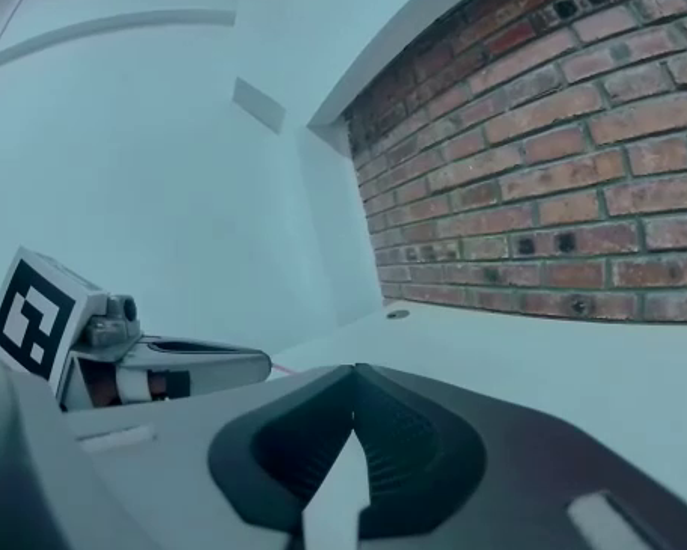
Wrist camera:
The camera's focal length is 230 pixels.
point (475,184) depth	43.3cm
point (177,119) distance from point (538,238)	116.6cm
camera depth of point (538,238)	34.8cm
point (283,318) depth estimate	83.6cm
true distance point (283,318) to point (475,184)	74.6cm
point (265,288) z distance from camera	80.8cm
